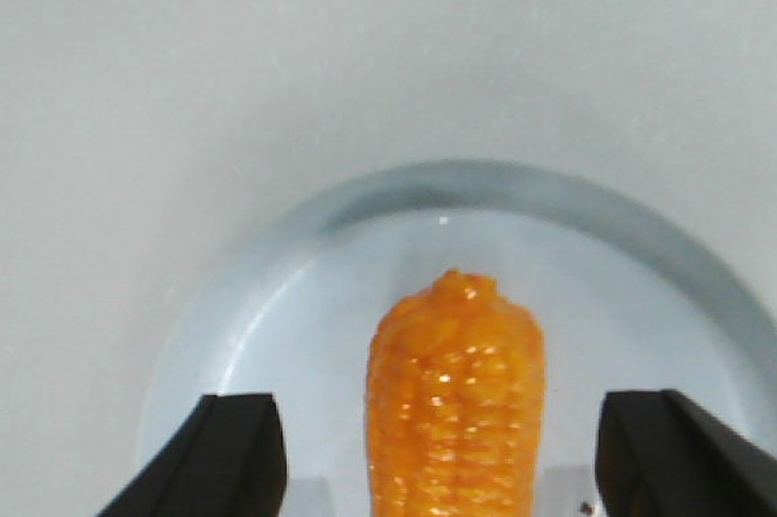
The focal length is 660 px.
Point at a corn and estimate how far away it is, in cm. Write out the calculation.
Pixel: (457, 355)
Endpoints: (367, 436), (539, 436)
Apparent size = 539 − 367 = 172 px
Actual size ≈ 4.0 cm
Distance = focal length × actual size ÷ apparent size = 660 × 4.0 ÷ 172 = 15.3 cm
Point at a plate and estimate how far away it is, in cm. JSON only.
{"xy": [638, 308], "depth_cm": 17.8}
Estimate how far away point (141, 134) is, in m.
0.197
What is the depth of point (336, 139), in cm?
18.8
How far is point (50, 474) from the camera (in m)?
0.212
